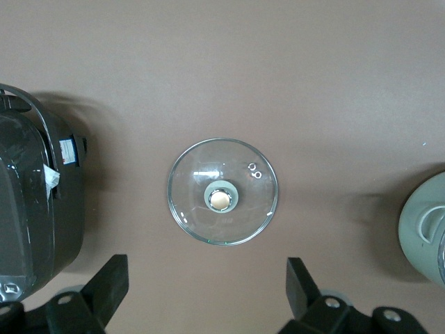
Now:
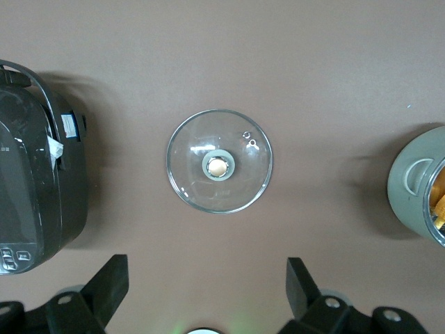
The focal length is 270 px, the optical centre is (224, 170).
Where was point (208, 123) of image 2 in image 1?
[213, 151]
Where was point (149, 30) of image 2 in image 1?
[156, 54]
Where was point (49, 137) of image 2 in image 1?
[45, 165]
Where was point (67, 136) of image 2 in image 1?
[65, 162]
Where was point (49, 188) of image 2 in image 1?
[42, 218]
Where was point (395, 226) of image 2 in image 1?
[405, 268]
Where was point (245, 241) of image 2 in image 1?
[245, 274]
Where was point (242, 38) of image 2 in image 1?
[251, 66]
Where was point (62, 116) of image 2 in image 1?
[61, 142]
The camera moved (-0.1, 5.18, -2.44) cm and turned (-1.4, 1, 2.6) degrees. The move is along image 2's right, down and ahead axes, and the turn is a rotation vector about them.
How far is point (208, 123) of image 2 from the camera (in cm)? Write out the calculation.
Match in image 1: (213, 151)
Lens distortion: small
With the camera's turn undone = (213, 151) rotated by (1.4, -1, -2.6) degrees = (207, 145)
Disparity in y = 145 - 123 = 22 px
Pixels from centre = 145 - 170 = -25 px
Depth = (focal length * move down - pixels from centre * move ahead) / disparity = (270 * 5.18 - (-25) * (-2.44)) / 22 = (1398.6 - 61) / 22 = 1337.6 / 22 = 60.8 cm
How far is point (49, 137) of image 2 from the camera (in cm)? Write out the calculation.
Match in image 1: (45, 165)
Lens distortion: small
With the camera's turn undone = (45, 165) rotated by (1.4, -1, -2.6) degrees = (38, 167)
Disparity in y = 167 - 137 = 30 px
Pixels from centre = 167 - 170 = -3 px
Depth = (focal length * move down - pixels from centre * move ahead) / disparity = (270 * 5.18 - (-3) * (-2.44)) / 30 = (1398.6 - 7.32) / 30 = 1391.28 / 30 = 46.4 cm
